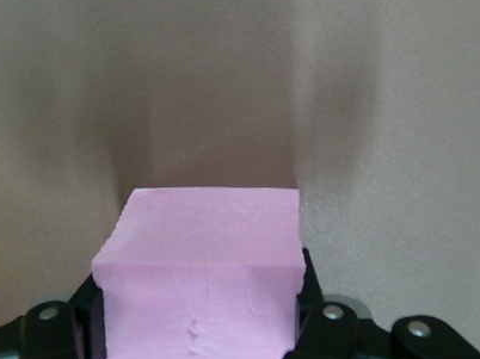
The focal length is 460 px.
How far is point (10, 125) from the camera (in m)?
0.178
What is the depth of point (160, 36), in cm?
16.7
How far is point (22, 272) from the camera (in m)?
0.191
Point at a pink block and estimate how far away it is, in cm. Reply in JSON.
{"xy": [200, 267], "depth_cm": 12.5}
